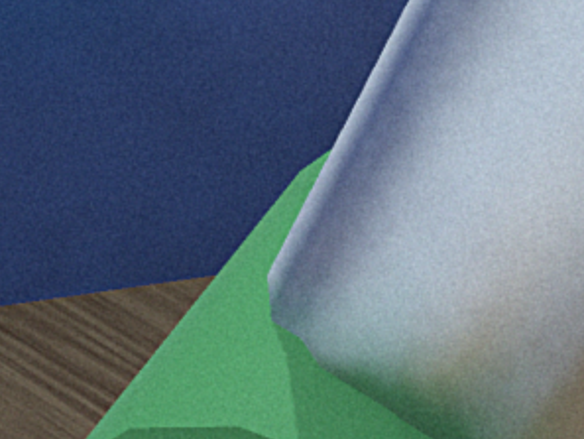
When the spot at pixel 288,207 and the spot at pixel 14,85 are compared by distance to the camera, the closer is the spot at pixel 288,207.
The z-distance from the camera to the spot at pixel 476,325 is 27.9 cm.
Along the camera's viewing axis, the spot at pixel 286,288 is 31.3 cm out.
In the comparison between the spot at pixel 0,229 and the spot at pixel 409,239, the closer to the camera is the spot at pixel 409,239.
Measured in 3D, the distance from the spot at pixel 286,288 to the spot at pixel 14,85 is 20.7 cm.
